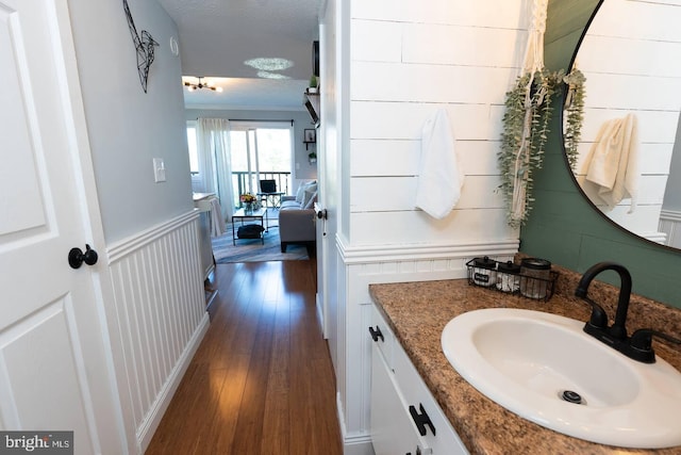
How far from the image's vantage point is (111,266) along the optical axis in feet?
3.88

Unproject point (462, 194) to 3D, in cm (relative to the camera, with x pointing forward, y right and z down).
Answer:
(115, 46, -12)

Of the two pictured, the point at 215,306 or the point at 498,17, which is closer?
the point at 498,17

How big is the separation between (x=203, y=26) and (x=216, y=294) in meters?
2.30

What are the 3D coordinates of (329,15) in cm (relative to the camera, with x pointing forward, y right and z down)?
(155, -6, -108)

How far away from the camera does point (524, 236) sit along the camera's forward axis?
121 centimetres

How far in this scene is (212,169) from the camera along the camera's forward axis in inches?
258

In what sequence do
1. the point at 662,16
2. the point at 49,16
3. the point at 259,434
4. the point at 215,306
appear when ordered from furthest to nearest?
the point at 215,306
the point at 259,434
the point at 49,16
the point at 662,16

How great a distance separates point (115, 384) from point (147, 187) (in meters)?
0.88

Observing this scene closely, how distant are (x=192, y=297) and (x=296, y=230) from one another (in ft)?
7.82

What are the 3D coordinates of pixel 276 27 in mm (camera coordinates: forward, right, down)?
(2111, -447, -1389)

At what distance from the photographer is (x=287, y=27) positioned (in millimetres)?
2123

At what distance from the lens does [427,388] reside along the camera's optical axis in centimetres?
68

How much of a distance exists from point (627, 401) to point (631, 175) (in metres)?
0.55

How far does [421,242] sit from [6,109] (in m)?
1.28

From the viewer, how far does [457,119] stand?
1.08 m

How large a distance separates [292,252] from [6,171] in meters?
3.83

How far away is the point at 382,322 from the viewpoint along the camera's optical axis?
103cm

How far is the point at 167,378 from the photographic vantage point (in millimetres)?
1674

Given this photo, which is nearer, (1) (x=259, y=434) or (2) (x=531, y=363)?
(2) (x=531, y=363)

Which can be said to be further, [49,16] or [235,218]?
[235,218]

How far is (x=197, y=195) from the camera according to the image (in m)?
3.44

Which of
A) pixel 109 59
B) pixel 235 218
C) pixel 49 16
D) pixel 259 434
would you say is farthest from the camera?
pixel 235 218
